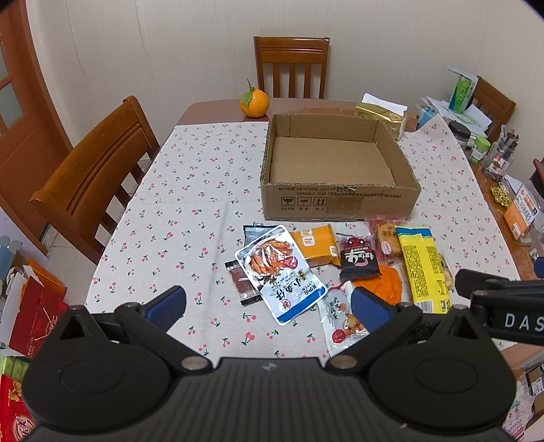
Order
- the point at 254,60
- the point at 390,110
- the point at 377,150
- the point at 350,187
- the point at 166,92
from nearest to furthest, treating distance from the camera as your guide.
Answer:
the point at 350,187 → the point at 377,150 → the point at 390,110 → the point at 254,60 → the point at 166,92

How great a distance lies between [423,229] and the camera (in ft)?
1.15

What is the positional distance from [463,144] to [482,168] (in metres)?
0.09

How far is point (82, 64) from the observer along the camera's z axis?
40.72 inches

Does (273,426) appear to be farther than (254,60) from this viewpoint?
No

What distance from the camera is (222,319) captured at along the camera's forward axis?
0.31 m

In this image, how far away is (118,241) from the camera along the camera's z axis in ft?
1.27

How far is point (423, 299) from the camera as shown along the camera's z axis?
0.913ft

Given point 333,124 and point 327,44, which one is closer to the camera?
point 333,124

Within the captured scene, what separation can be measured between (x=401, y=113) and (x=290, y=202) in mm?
447

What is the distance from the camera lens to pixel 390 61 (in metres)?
1.07

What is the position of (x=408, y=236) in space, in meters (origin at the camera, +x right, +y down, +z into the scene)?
(0.209, 0.012, 0.339)

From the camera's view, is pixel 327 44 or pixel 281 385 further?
pixel 327 44

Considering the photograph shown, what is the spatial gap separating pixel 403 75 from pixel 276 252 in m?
1.43

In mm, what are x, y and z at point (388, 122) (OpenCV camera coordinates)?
(298, -263, 543)

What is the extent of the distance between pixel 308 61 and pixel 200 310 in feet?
4.17

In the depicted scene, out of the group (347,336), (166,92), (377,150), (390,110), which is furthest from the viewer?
(166,92)

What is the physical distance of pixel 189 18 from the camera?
3.068 ft

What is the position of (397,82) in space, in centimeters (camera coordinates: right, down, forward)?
(74.5, -84.8, 115.6)

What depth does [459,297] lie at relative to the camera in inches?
11.77

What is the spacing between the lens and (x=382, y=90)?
1.22m

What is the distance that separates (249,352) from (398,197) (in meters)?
0.31

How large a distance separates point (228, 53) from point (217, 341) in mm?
1367
